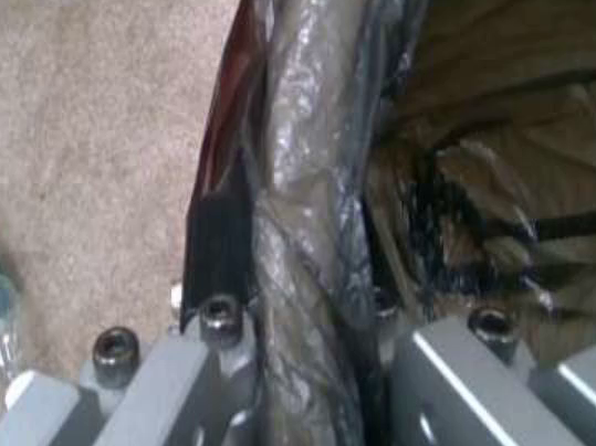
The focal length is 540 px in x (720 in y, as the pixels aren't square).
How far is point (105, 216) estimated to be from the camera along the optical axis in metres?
0.555

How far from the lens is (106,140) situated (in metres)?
0.592

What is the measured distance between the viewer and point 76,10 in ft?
2.236

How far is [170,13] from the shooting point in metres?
0.671

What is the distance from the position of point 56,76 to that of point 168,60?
0.143 m

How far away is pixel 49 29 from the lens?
0.667 m

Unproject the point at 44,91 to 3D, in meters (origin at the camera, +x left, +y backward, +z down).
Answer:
(0.310, -0.625, -0.121)

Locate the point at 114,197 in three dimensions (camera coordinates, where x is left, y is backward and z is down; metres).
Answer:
(0.196, -0.562, -0.020)

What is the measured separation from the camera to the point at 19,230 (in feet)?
1.803

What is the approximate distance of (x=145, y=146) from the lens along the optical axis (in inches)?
23.14

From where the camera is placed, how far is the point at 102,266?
532 millimetres

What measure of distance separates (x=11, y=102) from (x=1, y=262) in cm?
17.1
